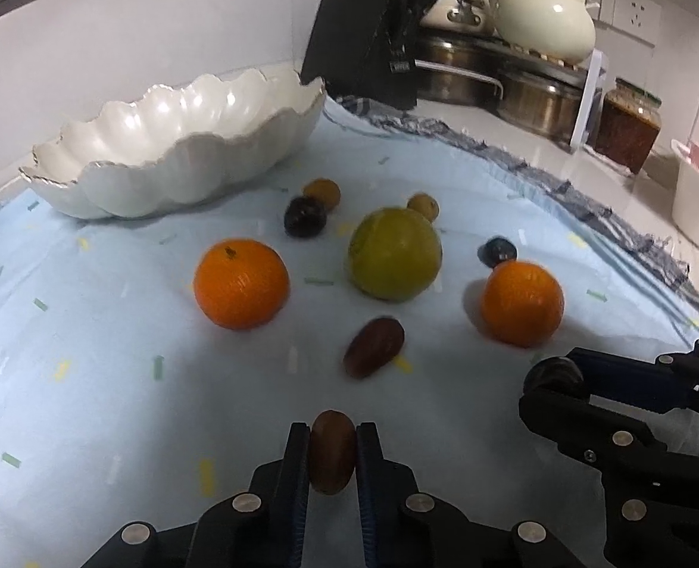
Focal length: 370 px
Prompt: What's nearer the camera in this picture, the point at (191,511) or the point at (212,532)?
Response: Looks like the point at (212,532).

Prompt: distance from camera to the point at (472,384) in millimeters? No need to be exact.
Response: About 149 mm from the camera.

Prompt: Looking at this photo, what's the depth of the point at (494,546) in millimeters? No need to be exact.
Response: Estimated at 59 mm.

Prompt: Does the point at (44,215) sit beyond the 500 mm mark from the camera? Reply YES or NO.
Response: NO.

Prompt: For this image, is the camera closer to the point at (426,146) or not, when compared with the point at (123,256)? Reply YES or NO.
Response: NO.

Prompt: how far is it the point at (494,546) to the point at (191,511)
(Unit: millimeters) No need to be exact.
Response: Roughly 103 mm.

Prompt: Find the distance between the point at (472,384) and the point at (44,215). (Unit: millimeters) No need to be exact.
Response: That's roughly 383 mm.

